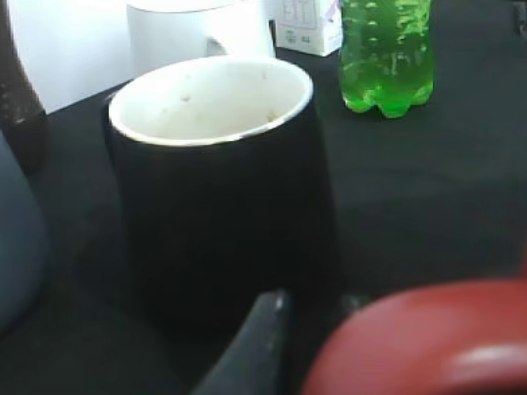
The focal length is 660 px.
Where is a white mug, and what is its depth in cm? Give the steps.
Pixel: (198, 18)
Opposite edges: (129, 28), (263, 9)
Size in pixels = √((263 - 129)² + (28 - 9)²) = 135 px
Real size ≈ 7.8 cm
Distance from the camera = focal length · real size / size in pixels = 660 · 7.8 / 135 = 38.1 cm
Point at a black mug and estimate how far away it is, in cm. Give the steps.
Pixel: (221, 202)
Opposite edges: (124, 210), (327, 170)
Size in pixels = √((327 - 124)² + (210 - 170)²) = 207 px
Real size ≈ 7.9 cm
Distance from the camera = focal length · real size / size in pixels = 660 · 7.9 / 207 = 25.2 cm
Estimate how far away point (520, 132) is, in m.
0.374
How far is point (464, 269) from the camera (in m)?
0.276
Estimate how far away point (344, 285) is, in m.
0.274
